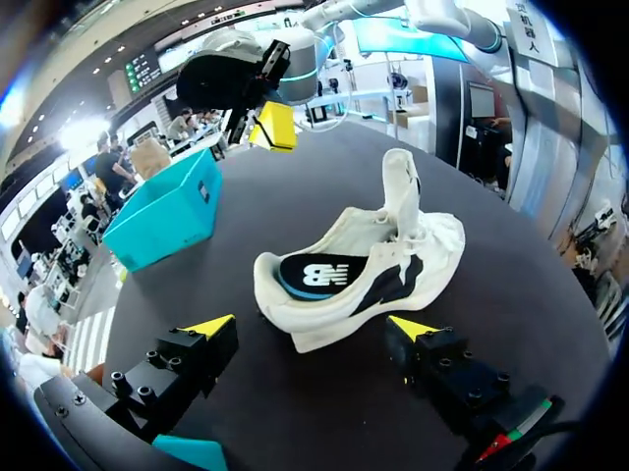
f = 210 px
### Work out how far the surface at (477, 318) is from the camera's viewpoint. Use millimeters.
Roughly 190 mm from the viewpoint.

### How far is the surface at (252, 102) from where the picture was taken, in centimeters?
16.6 cm, roughly.

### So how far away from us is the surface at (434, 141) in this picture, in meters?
It's about 1.614 m away.

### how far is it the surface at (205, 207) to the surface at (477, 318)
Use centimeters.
Close to 56.4 cm.

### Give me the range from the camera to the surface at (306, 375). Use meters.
It's about 0.201 m away.

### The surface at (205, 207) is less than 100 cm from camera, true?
yes

